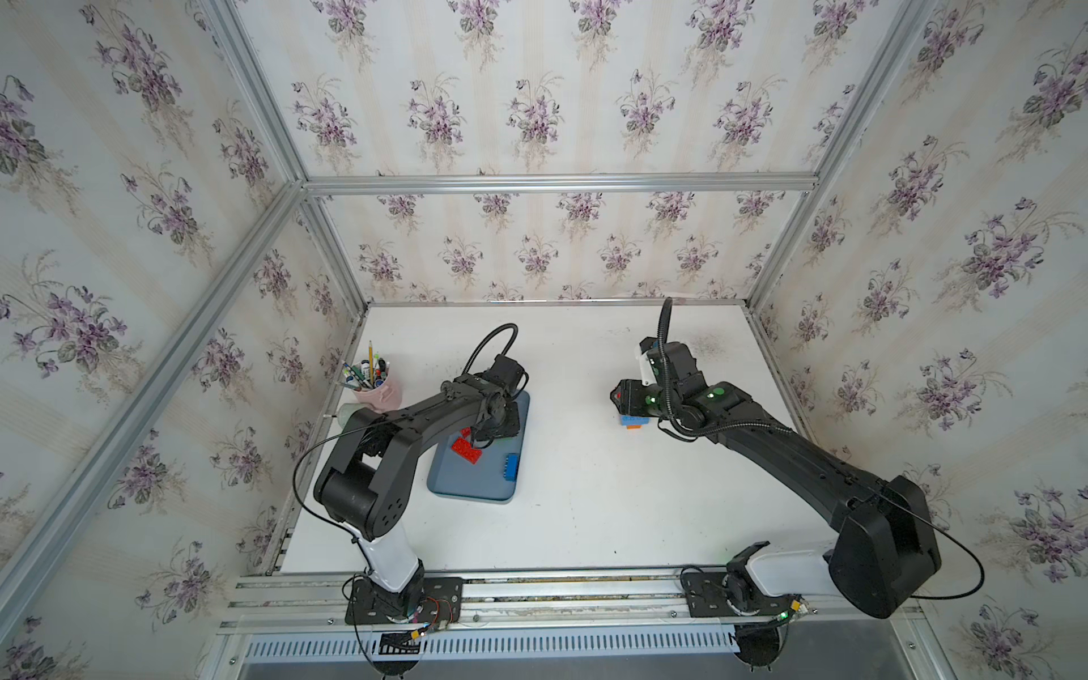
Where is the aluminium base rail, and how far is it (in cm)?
(619, 620), 73.4 cm
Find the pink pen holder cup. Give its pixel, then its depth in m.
(375, 396), 0.927 m
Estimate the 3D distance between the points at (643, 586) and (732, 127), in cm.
96.7
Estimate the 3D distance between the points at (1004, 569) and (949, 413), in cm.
23.2
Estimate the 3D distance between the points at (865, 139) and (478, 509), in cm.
112.3
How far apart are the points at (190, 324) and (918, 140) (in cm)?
128.2
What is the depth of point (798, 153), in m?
0.939
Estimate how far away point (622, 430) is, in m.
0.972
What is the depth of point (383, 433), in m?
0.516
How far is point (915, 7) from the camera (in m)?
0.718
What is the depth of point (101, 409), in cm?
54.8
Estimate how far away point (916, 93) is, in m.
0.752
